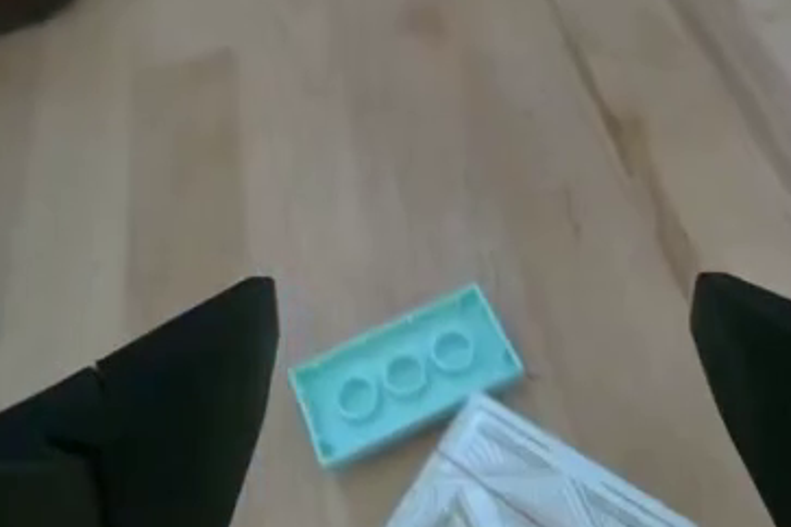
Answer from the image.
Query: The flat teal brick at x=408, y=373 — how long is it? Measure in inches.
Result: Roughly 2.5 inches
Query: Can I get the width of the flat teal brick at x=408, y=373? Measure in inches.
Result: Roughly 1.3 inches
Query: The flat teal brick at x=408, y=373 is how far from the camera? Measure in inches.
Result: Roughly 8.2 inches
